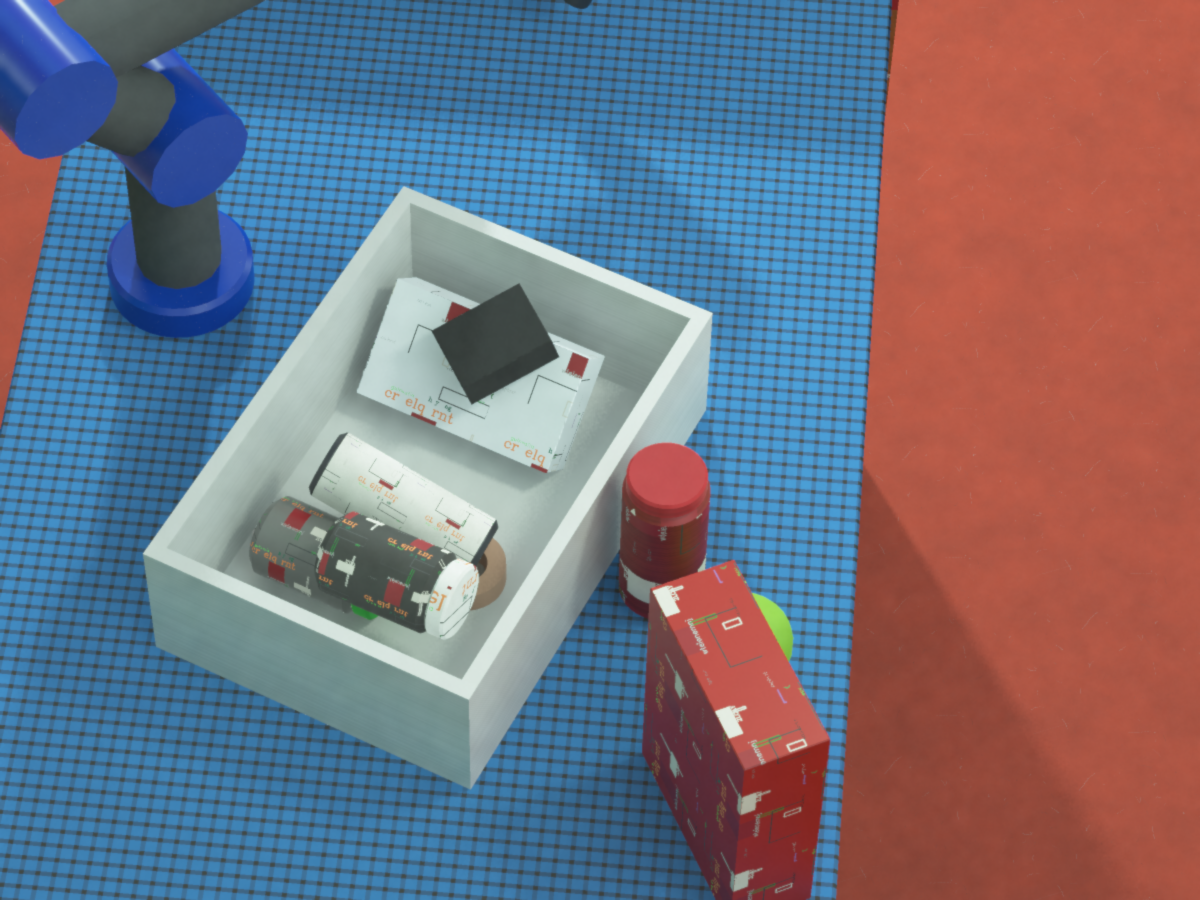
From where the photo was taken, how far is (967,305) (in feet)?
13.119

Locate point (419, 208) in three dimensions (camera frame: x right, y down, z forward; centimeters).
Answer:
(-13.6, -18.2, 288.8)

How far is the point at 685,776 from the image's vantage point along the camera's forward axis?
2648mm

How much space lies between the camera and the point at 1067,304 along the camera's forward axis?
4002mm

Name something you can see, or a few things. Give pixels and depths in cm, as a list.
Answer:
- box (437, 397): 287.3 cm

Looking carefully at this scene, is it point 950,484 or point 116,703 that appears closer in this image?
point 116,703

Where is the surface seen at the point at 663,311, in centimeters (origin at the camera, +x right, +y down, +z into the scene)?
(4.7, -10.3, 283.8)

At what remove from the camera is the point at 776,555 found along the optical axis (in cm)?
285.1

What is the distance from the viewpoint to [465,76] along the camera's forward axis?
10.245 feet

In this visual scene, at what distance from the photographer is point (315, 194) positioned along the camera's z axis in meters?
3.047

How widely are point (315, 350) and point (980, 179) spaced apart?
1.433 meters

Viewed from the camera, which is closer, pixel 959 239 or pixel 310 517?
pixel 310 517

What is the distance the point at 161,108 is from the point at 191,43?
37.0 cm

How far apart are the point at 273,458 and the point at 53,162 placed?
1.342m

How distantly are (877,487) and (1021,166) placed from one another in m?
0.458

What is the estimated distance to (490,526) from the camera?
9.107ft

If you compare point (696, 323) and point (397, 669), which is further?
point (696, 323)

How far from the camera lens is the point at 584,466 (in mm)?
2892
